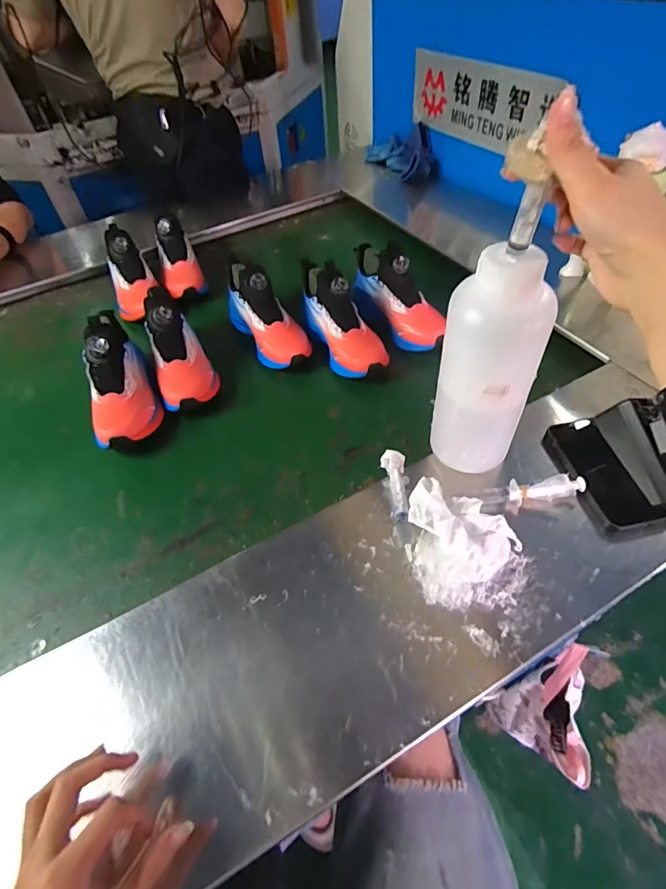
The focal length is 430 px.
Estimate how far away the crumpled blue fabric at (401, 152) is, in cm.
109.8
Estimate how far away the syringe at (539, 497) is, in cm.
48.7
